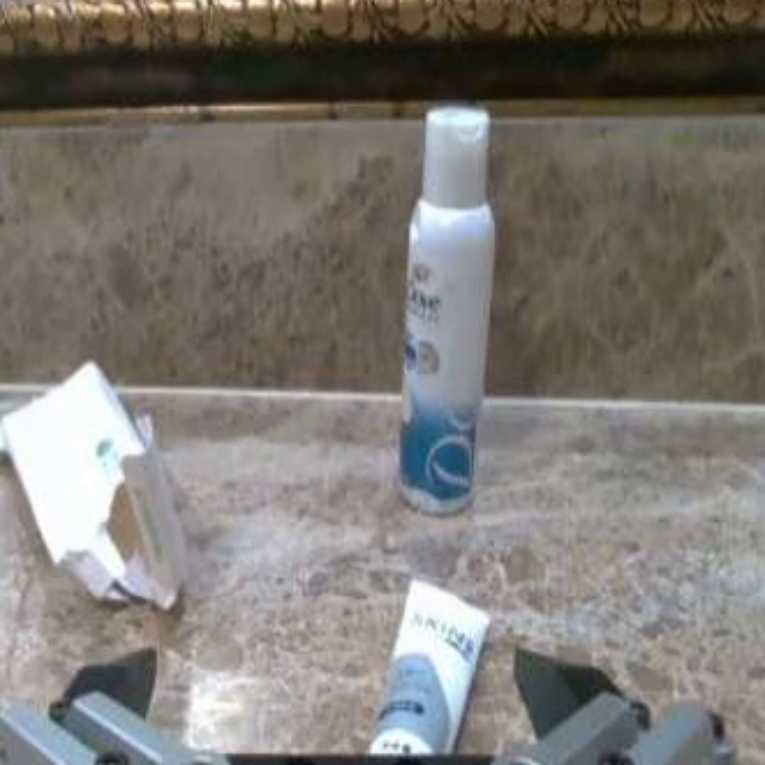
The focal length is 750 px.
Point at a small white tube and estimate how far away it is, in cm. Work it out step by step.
Pixel: (435, 666)
Opposite edges: (390, 665), (471, 686)
Size in pixels = √((471 − 390)² + (686 − 665)²) = 84 px
True size ≈ 3.0 cm
Depth = focal length × true size ÷ size in pixels = 750 × 3.0 ÷ 84 = 26.8 cm
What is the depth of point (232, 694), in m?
0.284
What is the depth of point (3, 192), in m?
0.456
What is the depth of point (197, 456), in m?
0.417
